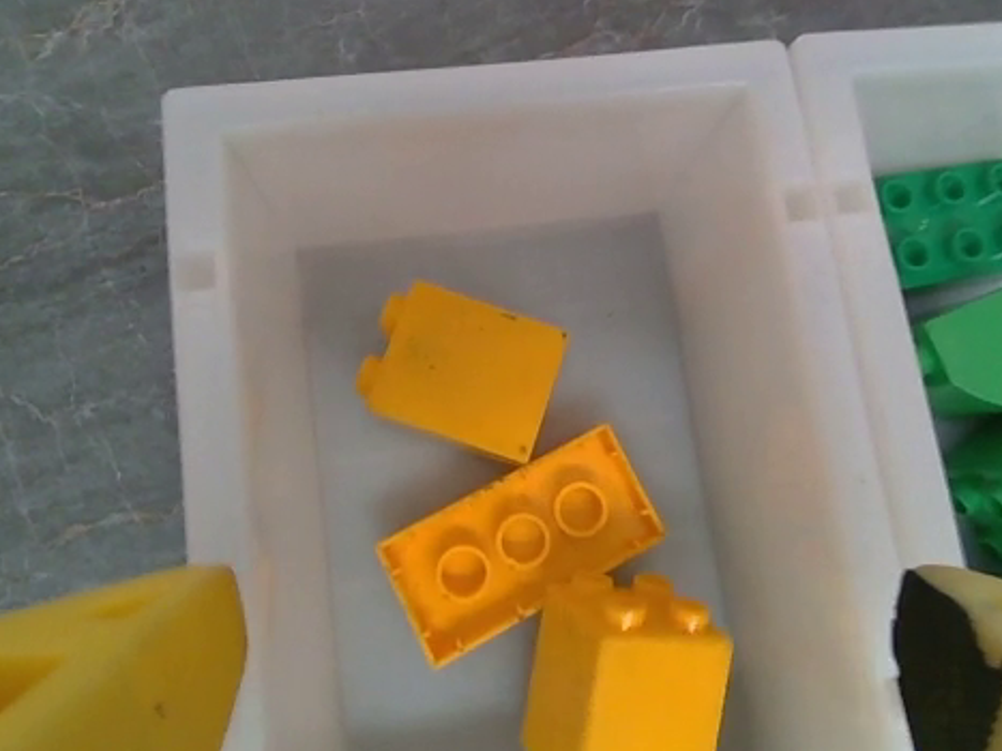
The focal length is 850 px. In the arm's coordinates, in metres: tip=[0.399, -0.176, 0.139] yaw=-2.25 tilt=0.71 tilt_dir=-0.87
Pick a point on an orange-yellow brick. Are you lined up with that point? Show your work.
Orange-yellow brick: at (631, 664)
Spot straight below the gripper: (492, 559)
Error right in the image ≈ 0.025 m
Error up in the image ≈ -0.018 m
Image right, in the arm's axes = (cos(yaw), sin(yaw)) = (cos(-2.25), sin(-2.25)) = (-0.628, -0.778)
Image up, in the arm's axes = (-sin(yaw), cos(yaw)) = (0.778, -0.628)
Move = error right × image right + error up × image up = 0.025 × (-0.628, -0.778) + (-0.018) × (0.778, -0.628) = (-0.030, -0.008) m
Target = tip + move = (0.399, -0.176) + (-0.030, -0.008) = (0.369, -0.184) m
Distance to move = √((-0.030)² + (-0.008)²) = 0.031 m
Lined up (within 0.02 m)? 0.031 ≥ 0.02, so no
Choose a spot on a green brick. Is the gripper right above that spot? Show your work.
Green brick: at (955, 219)
Spot straight below the gripper: (492, 559)
Error right in the image ≈ 0.122 m
Error up in the image ≈ 0.086 m
Image right, in the arm's axes = (cos(yaw), sin(yaw)) = (cos(-2.25), sin(-2.25)) = (-0.628, -0.778)
Image up, in the arm's axes = (-sin(yaw), cos(yaw)) = (0.778, -0.628)
Move = error right × image right + error up × image up = 0.122 × (-0.628, -0.778) + 0.086 × (0.778, -0.628) = (-0.010, -0.149) m
Target = tip + move = (0.399, -0.176) + (-0.010, -0.149) = (0.389, -0.325) m
Distance to move = √((-0.010)² + (-0.149)²) = 0.149 m
Lined up (within 0.02 m)? 0.149 ≥ 0.02, so no
